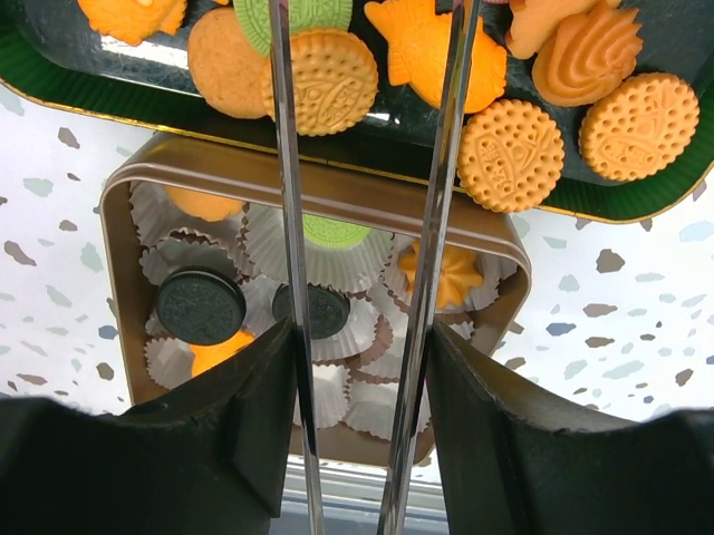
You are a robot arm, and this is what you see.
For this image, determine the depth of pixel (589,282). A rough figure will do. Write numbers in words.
twenty-six centimetres

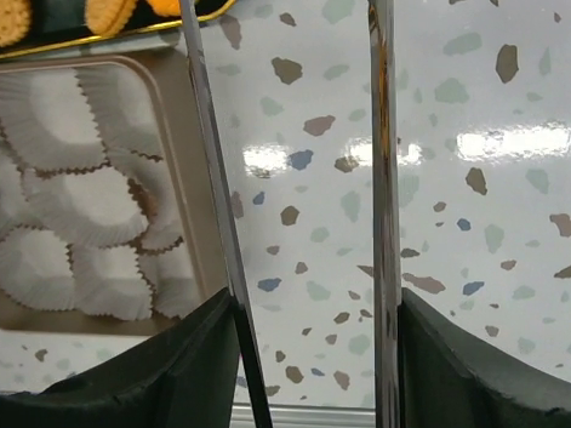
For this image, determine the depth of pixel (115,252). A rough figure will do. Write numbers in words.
thirty-five centimetres

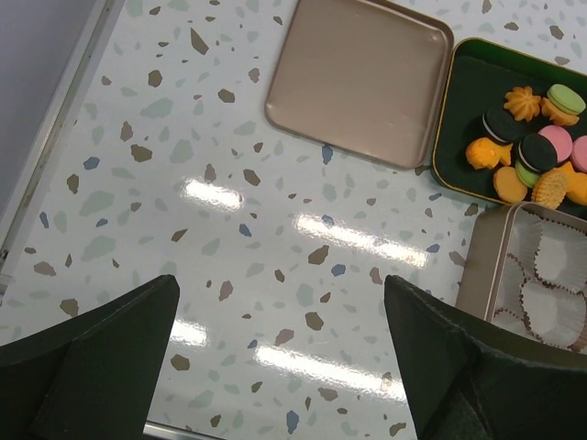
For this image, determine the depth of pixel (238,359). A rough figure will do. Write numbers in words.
thirty-five centimetres

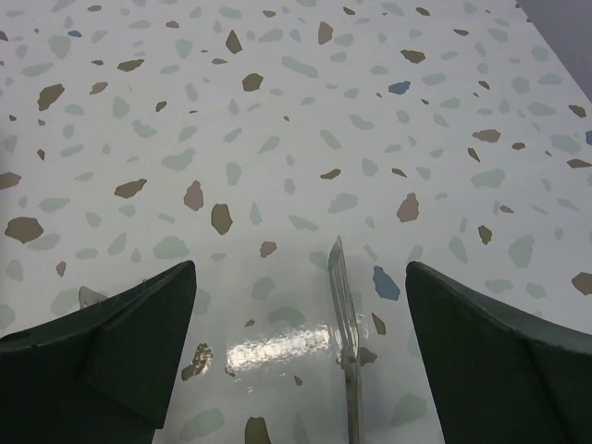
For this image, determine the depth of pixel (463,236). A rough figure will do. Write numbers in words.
twenty-two centimetres

